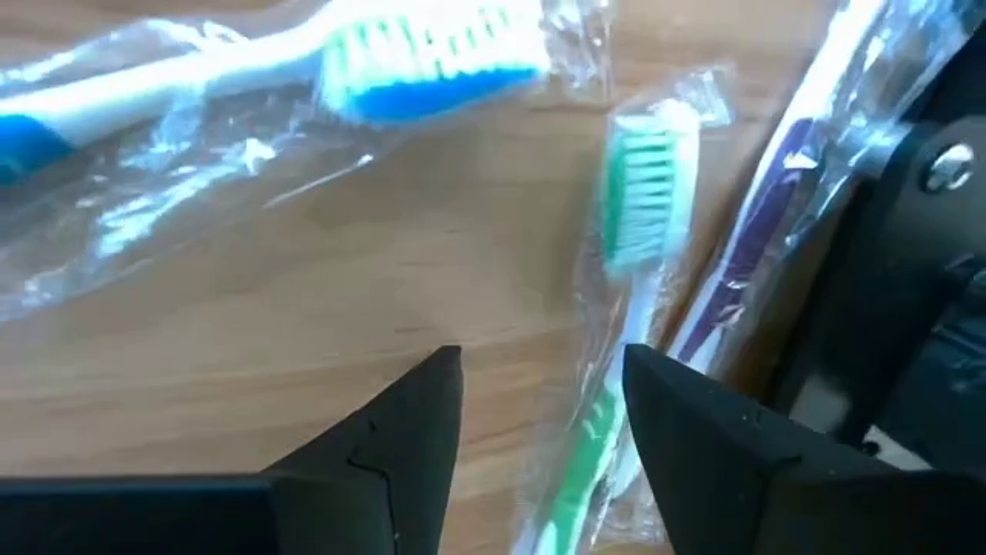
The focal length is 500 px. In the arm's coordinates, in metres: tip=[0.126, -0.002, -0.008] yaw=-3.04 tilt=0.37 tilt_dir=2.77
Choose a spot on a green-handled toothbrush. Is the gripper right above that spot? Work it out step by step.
Green-handled toothbrush: pixel (652, 148)
Spot straight below the gripper: (542, 348)
Offset right in the image ≈ 0.020 m
Offset up in the image ≈ 0.045 m
Image right, in the arm's axes = (cos(yaw), sin(yaw)) = (cos(-3.04), sin(-3.04)) = (-0.995, -0.101)
Image up, in the arm's axes = (-sin(yaw), cos(yaw)) = (0.101, -0.995)
Move = offset right * image right + offset up * image up = 0.020 * (-0.995, -0.101) + 0.045 * (0.101, -0.995) = (-0.015, -0.047) m
Goal = tip + move = (0.126, -0.002) + (-0.015, -0.047) = (0.111, -0.049) m
Distance to move = sqrt((-0.015)^2 + (-0.047)^2) = 0.049 m
Lined up (within 0.02 m)? 0.049 >= 0.02, so no
